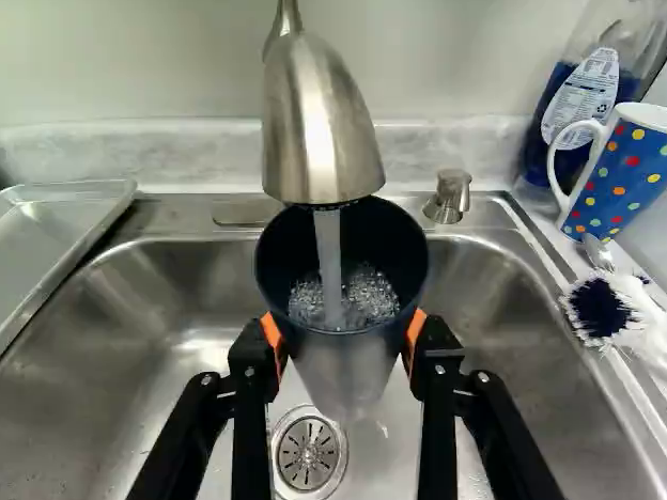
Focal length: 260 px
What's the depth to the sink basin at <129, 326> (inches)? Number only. 13.9
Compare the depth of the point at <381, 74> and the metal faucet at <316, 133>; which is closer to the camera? metal faucet at <316, 133>
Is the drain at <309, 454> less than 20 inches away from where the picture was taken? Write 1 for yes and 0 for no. 1
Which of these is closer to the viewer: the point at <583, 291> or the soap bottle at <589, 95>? point at <583, 291>
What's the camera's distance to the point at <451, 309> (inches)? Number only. 14.8
